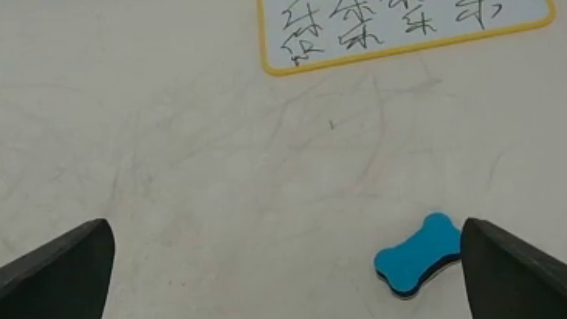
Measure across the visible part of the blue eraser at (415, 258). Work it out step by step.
Physical size ≈ 6.9 cm
Endpoints: (386, 282), (454, 228)
Size in pixels = √((454 − 386)² + (282 − 228)²) = 87 px
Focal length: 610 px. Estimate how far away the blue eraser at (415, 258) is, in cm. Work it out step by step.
Distance = focal length × physical size / size in pixels = 610 × 6.9 / 87 = 48.4 cm
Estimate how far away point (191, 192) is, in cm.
56.3
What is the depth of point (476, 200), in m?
0.50
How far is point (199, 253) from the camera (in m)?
0.53
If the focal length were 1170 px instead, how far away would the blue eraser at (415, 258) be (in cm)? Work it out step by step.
Distance = focal length × physical size / size in pixels = 1170 × 6.9 / 87 = 92.8 cm
